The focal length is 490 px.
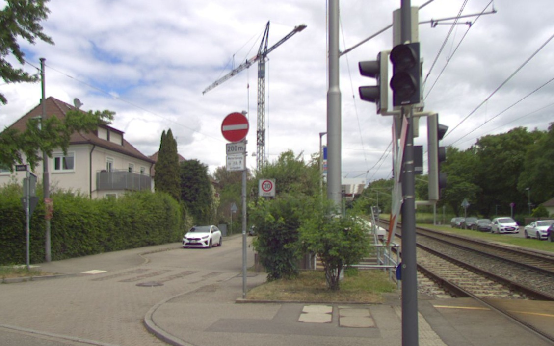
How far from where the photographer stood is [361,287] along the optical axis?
10448 mm

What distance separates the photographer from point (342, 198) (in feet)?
39.3

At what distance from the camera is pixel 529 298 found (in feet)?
30.1

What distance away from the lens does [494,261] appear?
1842 centimetres

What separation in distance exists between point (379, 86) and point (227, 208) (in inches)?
1924

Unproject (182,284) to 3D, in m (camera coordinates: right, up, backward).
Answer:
(-2.68, -3.07, -13.44)

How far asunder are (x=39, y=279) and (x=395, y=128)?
498 inches

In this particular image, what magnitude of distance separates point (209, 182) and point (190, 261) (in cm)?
2118

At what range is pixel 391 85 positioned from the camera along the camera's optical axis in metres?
5.47

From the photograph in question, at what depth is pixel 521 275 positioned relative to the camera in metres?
14.1

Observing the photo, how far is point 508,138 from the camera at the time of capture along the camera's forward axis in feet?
273

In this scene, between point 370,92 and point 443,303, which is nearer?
point 370,92

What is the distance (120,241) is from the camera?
2580 cm

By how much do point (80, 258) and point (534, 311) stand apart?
61.6 feet

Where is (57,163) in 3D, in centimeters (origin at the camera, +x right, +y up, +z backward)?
(-1737, 80, -3693)

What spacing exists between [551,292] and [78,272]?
44.9 feet

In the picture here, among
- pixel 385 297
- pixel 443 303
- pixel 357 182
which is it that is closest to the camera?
pixel 443 303

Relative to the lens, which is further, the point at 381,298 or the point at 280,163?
the point at 280,163

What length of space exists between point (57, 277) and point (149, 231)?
50.6ft

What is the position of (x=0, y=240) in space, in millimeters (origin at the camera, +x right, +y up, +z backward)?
(-10520, -2453, -17292)

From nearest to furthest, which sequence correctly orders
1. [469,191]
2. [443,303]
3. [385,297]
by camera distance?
[443,303] < [385,297] < [469,191]

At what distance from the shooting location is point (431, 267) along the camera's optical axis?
53.2 feet

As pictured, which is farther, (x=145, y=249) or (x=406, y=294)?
(x=145, y=249)
